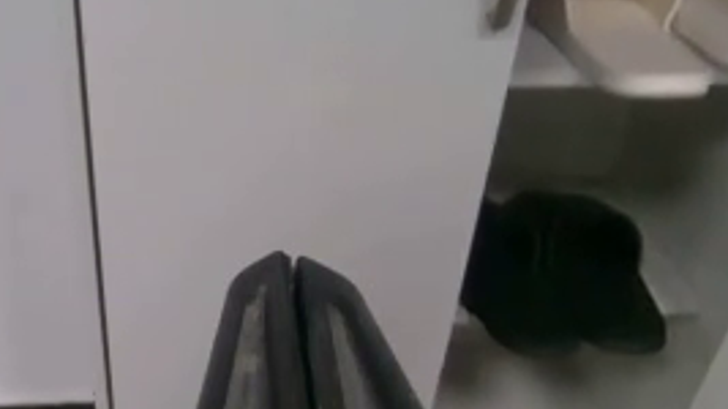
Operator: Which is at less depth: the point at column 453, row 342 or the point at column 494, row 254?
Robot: The point at column 494, row 254
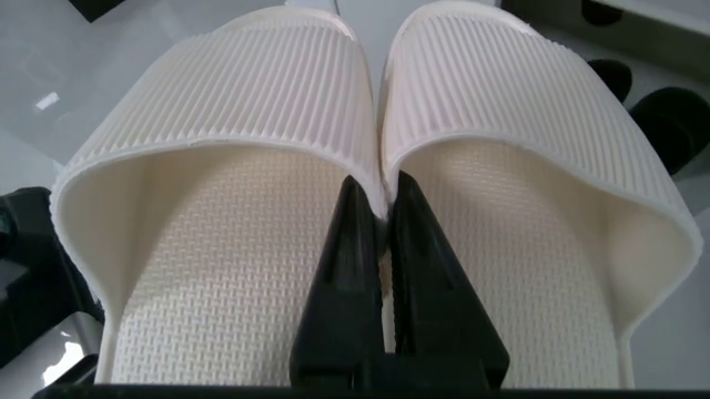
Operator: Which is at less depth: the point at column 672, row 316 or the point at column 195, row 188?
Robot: The point at column 195, row 188
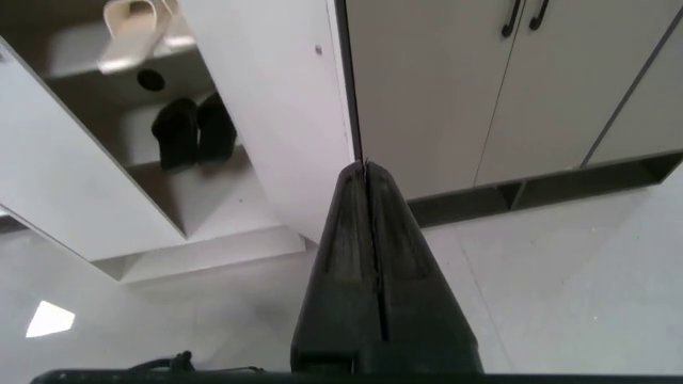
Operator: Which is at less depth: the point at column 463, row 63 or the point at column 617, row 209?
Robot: The point at column 463, row 63
